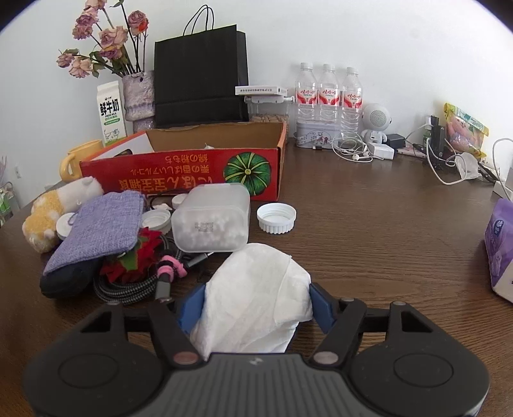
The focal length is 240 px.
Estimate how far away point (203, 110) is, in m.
0.56
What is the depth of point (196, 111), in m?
0.56
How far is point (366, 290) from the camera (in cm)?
17.5
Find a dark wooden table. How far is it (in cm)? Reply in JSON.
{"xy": [369, 225], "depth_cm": 25.7}
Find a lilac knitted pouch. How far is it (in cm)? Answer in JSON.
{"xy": [99, 231], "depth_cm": 17.5}
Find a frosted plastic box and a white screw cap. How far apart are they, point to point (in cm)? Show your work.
Frosted plastic box: pixel (212, 221), depth: about 18.5 cm
White screw cap: pixel (276, 218), depth: about 24.4 cm
Gap across the image: about 5.5 cm
Depth gap = 24.4 - 18.5 = 5.9 cm
Straight-line distance = sqrt(gap across the image^2 + depth gap^2) = sqrt(5.5^2 + 5.9^2) = 8.1 cm
